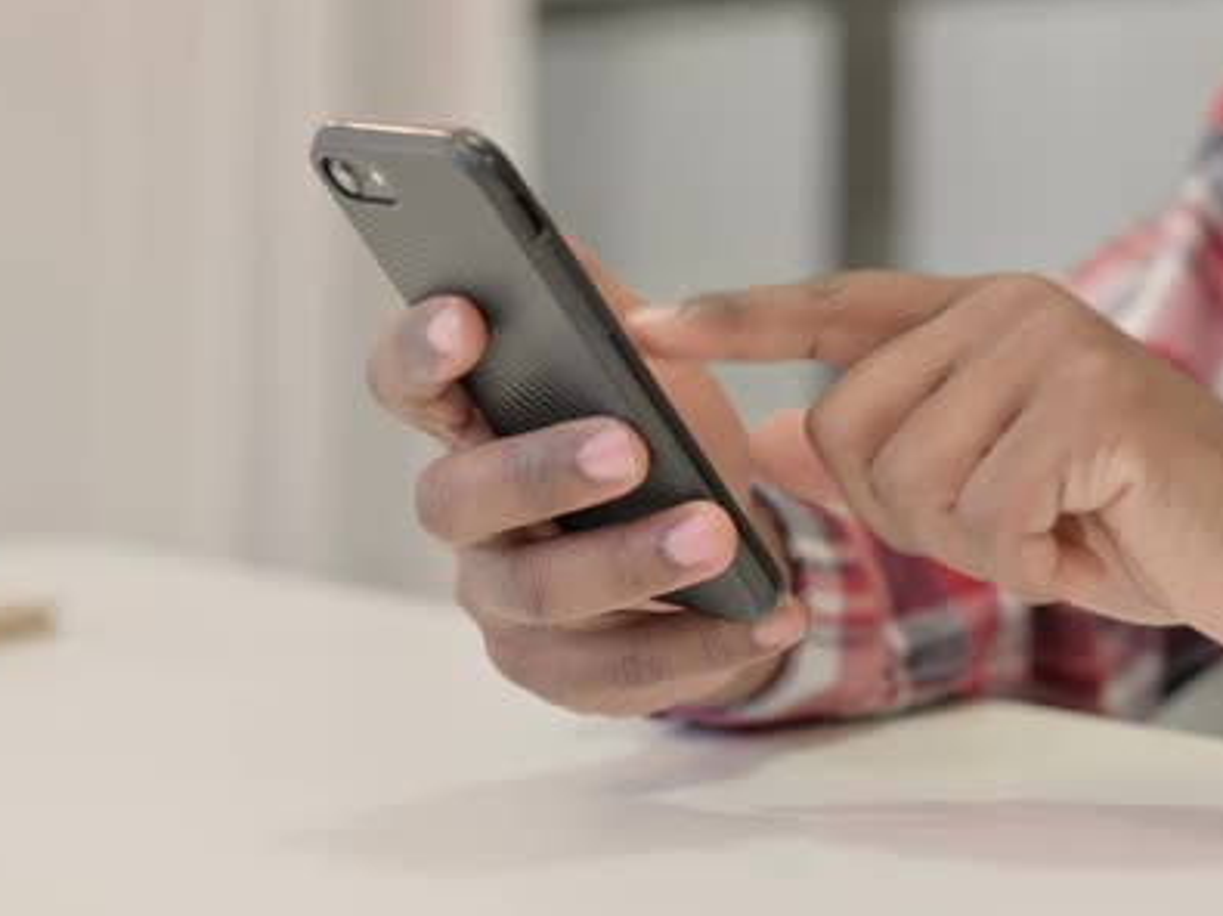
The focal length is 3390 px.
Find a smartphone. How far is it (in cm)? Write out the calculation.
Position in the image: (530, 323)
Edges: (357, 125), (772, 608)
Size in pixels = sqrt((772 - 357)^2 + (608 - 125)^2) = 637 px
True size ≈ 13.2 cm
Depth = focal length * true size / size in pixels = 3390 * 13.2 / 637 = 70.2 cm
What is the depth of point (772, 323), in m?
0.745
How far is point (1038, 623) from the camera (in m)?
0.971
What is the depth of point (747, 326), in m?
0.745
